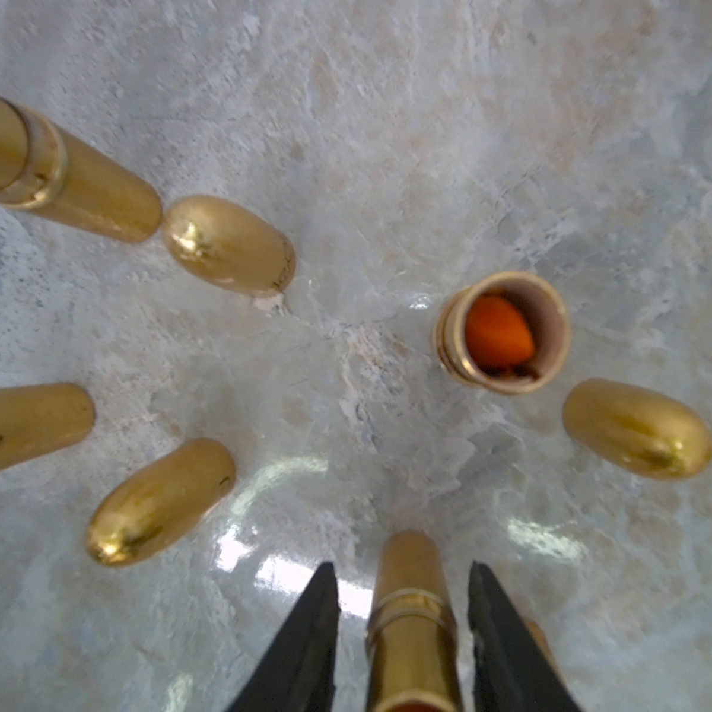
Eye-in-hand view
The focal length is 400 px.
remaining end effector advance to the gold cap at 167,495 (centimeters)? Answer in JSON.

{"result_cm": 0.6}

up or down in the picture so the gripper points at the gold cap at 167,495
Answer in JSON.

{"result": "up"}

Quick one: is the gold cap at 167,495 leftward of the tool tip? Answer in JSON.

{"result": true}

